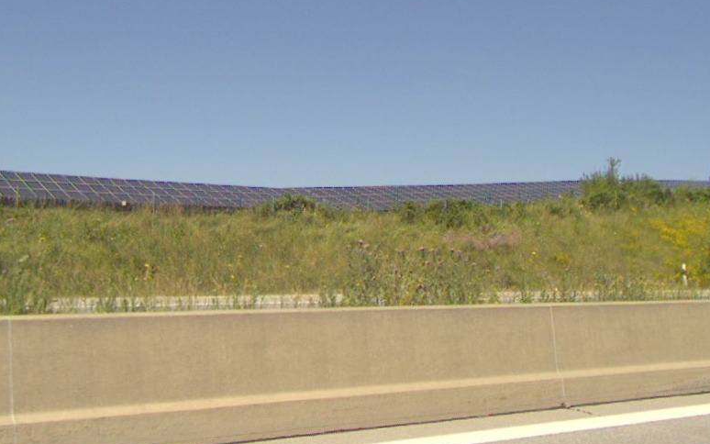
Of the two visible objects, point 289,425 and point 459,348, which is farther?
point 459,348

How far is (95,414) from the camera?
5.80m

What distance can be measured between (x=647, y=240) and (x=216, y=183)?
28.4 meters

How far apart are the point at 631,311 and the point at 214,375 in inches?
188

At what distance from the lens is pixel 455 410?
777 cm

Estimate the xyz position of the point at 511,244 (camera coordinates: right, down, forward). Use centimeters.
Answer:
(723, 106, 4402)

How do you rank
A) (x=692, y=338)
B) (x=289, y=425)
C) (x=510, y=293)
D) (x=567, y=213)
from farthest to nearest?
(x=567, y=213)
(x=692, y=338)
(x=510, y=293)
(x=289, y=425)

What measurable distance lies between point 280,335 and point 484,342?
7.00 ft

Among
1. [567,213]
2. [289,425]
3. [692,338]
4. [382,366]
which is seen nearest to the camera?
[289,425]

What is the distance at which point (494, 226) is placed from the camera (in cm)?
4633

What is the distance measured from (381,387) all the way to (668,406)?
2.87m

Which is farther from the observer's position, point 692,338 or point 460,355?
point 692,338

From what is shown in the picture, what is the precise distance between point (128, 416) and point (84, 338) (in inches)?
23.2

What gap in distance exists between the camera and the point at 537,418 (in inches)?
301

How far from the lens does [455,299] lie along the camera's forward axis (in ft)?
28.1

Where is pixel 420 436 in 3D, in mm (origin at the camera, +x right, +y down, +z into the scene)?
(463, 1517, 6738)

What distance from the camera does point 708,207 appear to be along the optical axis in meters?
62.8

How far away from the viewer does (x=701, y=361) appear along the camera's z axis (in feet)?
32.5

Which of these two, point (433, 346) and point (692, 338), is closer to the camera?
point (433, 346)

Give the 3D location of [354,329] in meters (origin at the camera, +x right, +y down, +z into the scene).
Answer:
(-0.02, 0.83, 7.30)

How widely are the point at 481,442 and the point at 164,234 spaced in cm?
2797

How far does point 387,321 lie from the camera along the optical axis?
7484 millimetres

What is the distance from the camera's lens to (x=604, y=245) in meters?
49.2
